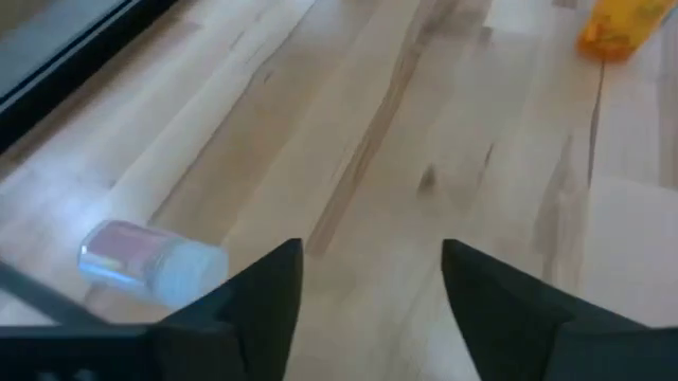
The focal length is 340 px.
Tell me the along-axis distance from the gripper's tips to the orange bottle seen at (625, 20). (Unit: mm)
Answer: 148 millimetres
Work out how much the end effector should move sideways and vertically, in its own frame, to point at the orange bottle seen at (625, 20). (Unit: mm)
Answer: Right by 172 millimetres, up by 86 millimetres
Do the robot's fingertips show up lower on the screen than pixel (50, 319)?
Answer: No
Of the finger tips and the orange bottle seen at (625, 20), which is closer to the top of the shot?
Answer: The orange bottle seen at (625, 20)
